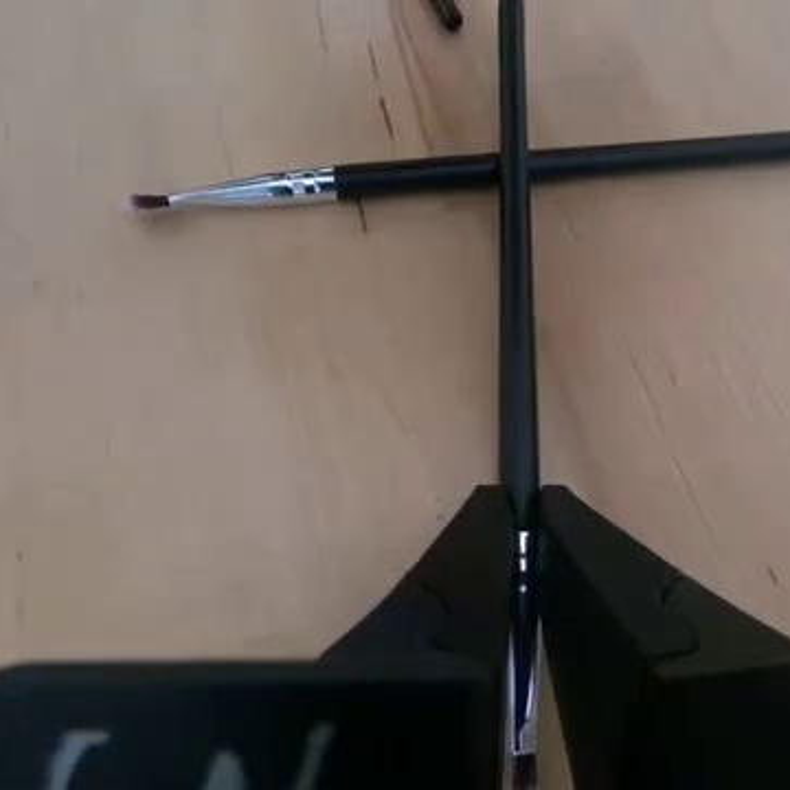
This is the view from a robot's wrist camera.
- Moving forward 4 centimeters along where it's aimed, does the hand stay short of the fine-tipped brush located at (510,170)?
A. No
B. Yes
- A
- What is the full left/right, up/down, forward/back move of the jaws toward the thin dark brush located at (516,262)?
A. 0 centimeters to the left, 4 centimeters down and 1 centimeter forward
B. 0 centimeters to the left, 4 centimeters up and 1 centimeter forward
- B
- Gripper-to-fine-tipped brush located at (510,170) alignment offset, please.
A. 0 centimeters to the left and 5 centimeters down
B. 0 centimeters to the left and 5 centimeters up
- B
